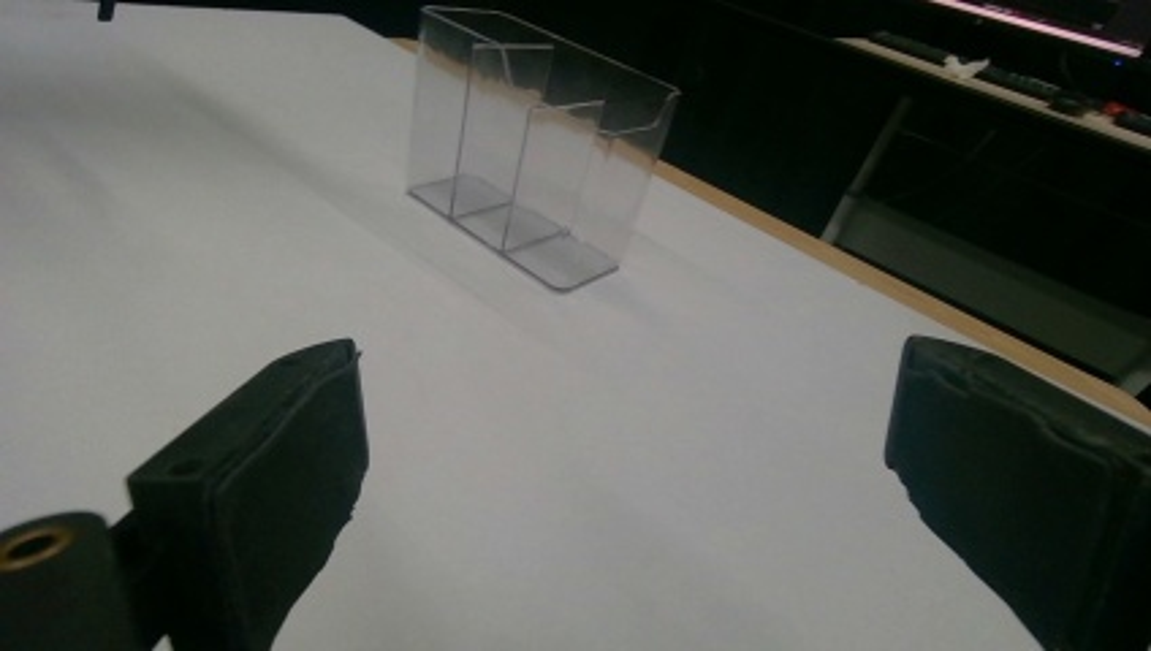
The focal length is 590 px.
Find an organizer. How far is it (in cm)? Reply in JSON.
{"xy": [541, 120], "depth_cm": 26.5}
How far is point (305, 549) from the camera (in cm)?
7.2
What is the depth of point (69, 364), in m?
0.19
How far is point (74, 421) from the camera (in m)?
0.18
